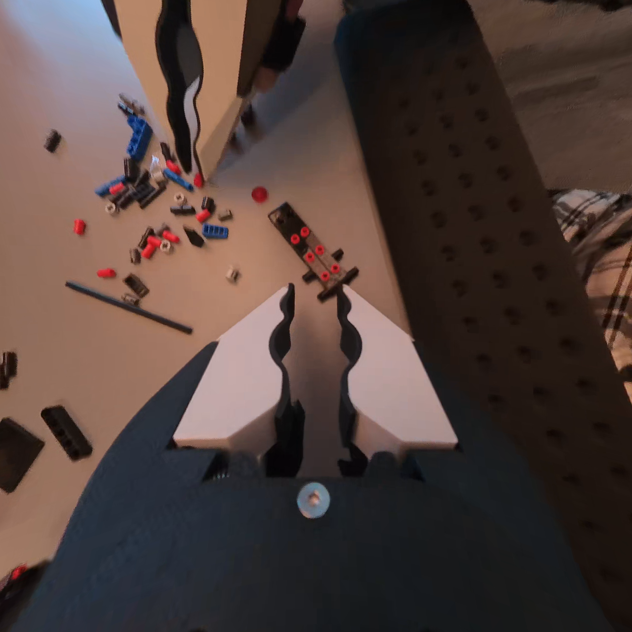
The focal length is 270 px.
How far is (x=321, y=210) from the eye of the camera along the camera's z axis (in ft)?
0.612

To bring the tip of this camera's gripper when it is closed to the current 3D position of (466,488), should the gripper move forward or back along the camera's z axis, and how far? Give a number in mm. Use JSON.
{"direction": "back", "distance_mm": 97}

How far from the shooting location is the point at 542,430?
137 millimetres

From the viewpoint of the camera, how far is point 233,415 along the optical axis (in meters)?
0.069

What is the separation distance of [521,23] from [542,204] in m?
1.577

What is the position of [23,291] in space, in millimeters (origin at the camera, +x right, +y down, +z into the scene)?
(-205, -17, 186)

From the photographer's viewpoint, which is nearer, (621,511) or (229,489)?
(229,489)

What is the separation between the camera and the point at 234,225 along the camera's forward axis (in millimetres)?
188

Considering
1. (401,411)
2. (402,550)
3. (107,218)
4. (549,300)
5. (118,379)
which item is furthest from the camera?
(107,218)

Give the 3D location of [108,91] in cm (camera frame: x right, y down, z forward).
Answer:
(-16.6, -17.9, 21.2)

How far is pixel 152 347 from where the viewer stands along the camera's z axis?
0.175 meters

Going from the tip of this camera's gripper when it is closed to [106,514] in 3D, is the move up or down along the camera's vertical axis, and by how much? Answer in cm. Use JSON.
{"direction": "down", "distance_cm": 5.3}

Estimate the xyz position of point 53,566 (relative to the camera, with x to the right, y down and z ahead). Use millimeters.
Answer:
(-44, 42, 45)

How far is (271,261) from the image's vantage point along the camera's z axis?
0.182 metres

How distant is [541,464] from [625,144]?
4.837 feet

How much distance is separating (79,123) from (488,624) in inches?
13.09

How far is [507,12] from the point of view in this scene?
1.070 m

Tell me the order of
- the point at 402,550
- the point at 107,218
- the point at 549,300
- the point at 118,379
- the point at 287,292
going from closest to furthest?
1. the point at 402,550
2. the point at 287,292
3. the point at 549,300
4. the point at 118,379
5. the point at 107,218

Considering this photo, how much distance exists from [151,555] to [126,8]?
210 mm

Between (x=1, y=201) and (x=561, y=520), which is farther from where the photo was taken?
(x=1, y=201)

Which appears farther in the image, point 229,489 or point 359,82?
point 359,82

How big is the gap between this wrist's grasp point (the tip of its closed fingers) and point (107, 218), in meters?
0.167

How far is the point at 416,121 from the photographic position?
17.2cm

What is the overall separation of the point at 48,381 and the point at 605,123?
5.435 ft

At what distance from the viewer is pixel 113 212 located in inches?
7.45

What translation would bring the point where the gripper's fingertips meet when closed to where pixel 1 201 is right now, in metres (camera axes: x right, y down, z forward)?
(-0.236, -0.070, 0.047)

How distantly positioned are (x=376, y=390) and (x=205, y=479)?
0.155ft
